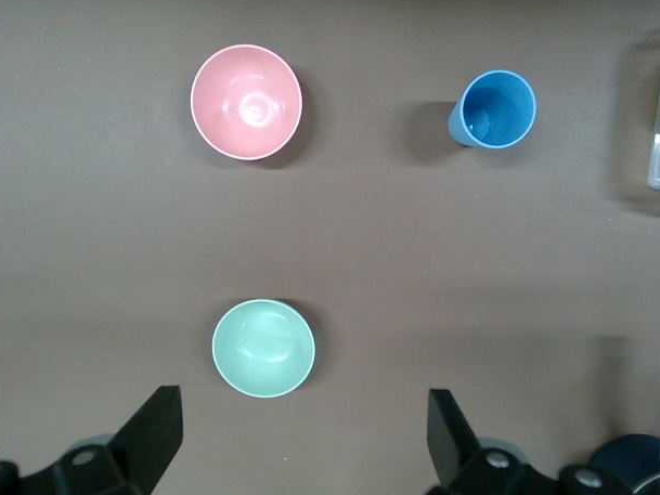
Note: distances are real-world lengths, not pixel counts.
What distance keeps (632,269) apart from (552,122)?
235 mm

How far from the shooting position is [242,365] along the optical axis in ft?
1.897

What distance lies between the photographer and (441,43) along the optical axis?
54.2cm

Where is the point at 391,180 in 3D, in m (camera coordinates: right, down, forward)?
(0.084, -0.091, 0.568)

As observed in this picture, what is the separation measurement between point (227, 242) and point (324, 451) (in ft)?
1.122

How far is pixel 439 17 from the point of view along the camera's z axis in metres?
0.538

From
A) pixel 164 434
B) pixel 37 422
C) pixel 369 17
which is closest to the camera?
pixel 164 434

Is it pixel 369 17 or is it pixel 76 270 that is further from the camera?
pixel 76 270

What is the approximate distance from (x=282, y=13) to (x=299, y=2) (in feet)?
0.086

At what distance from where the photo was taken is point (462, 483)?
9.4 cm

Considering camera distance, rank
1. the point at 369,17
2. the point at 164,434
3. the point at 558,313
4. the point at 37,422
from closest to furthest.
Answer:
the point at 164,434 → the point at 369,17 → the point at 558,313 → the point at 37,422

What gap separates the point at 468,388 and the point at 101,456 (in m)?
0.580

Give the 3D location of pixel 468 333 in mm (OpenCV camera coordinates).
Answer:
(198, 122, 593)

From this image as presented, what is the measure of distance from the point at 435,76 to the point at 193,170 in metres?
0.348

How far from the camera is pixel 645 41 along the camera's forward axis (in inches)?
21.07

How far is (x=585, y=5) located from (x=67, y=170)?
28.50 inches

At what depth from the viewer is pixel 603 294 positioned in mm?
581

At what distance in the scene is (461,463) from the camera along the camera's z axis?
11.1 centimetres

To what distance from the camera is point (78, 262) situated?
1.952 feet

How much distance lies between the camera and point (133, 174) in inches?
22.69

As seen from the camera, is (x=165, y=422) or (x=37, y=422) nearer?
(x=165, y=422)

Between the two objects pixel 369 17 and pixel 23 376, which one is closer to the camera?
pixel 369 17

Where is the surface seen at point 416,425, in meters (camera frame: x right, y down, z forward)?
(0.128, 0.262, 0.615)
